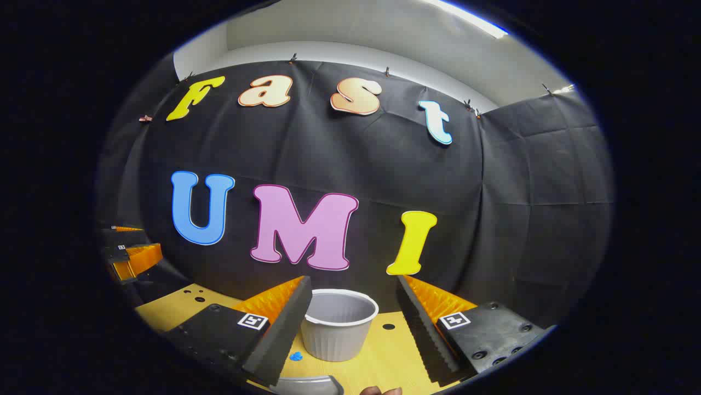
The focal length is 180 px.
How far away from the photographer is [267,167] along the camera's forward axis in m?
0.567

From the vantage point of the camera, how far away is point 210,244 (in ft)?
1.536

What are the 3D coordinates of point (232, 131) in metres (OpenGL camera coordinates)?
(-0.438, 0.293, -0.485)

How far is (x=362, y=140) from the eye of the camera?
62.7 centimetres

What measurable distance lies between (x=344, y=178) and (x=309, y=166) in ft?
0.449

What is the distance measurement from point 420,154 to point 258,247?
2.504 feet

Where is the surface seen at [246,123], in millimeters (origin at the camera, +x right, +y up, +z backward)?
(-395, 331, -508)

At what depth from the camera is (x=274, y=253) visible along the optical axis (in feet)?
1.857

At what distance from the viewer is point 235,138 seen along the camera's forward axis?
1.625ft

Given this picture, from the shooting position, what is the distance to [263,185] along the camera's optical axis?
55.2 centimetres

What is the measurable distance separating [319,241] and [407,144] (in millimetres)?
562

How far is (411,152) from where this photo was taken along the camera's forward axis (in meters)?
0.674

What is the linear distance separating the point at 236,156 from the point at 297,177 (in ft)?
0.824

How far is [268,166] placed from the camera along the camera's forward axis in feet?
1.859

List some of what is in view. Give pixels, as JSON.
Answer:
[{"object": "white ribbed garbage bin", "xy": [338, 325]}, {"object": "yellow tabletop", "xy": [176, 307]}]
